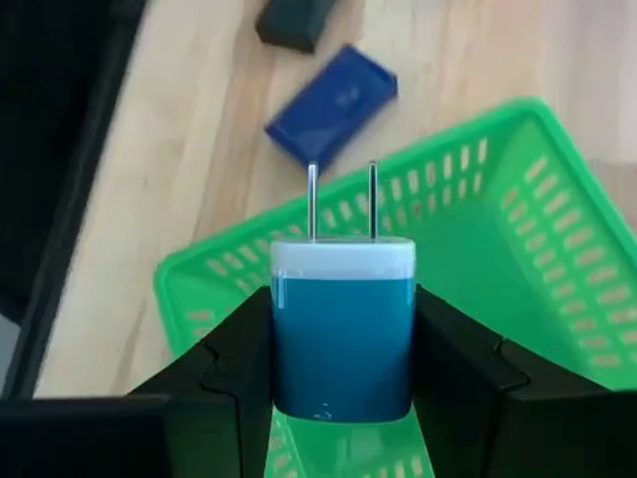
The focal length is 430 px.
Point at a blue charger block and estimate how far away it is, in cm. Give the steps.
Position in the image: (312, 128)
Edges: (289, 153), (377, 63)
Size in pixels = sqrt((377 - 289)^2 + (153 - 63)^2) = 126 px
Physical size: about 6.3 cm
Depth = focal length * physical size / size in pixels = 430 * 6.3 / 126 = 21.5 cm
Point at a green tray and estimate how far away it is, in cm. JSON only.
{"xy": [534, 259], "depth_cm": 18.7}
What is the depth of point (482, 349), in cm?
7.0
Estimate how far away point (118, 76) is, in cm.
26.9
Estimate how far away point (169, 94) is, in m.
0.268
